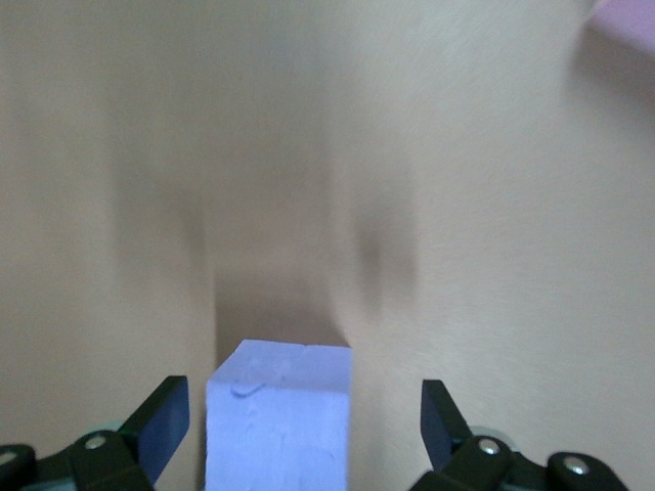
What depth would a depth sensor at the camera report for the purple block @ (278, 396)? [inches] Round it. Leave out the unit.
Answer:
6
